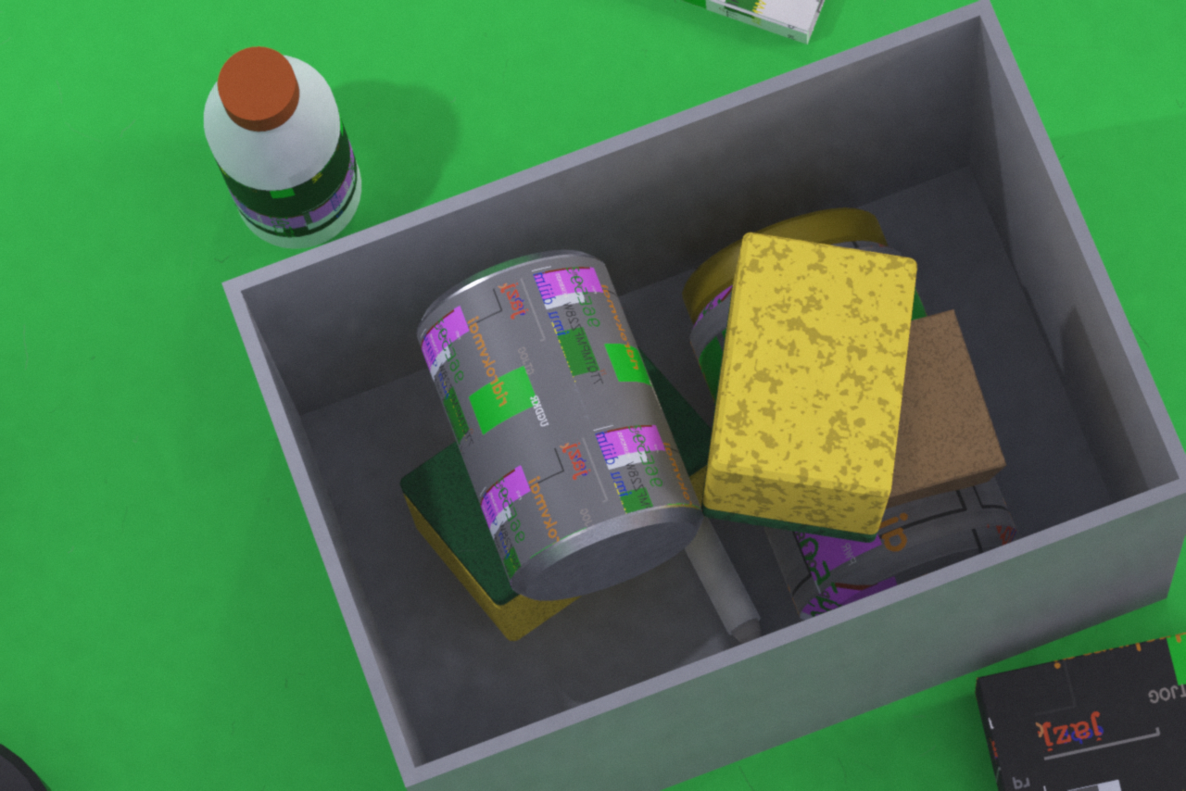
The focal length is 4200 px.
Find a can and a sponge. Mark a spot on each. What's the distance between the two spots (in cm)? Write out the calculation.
Can: at (559, 425), depth ≈ 149.1 cm
Sponge: at (810, 388), depth ≈ 150.3 cm
Offset across the image ≈ 9.1 cm
Depth offset = 150.3 − 149.1 = 1.2 cm
Straight-line distance = √(offset across the image² + depth offset²) = √(9.1² + 1.2²) = 9.2 cm
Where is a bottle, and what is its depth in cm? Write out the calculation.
Location: (282, 148)
Edges: (220, 171), (342, 122)
Size in pixels = √((342 − 220)² + (171 − 122)²) = 131 px
Actual size ≈ 5.1 cm
Depth = focal length × actual size / size in pixels = 4200 × 5.1 / 131 = 163.5 cm
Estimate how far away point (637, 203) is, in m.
1.597
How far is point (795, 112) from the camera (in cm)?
156.7
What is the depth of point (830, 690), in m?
1.582
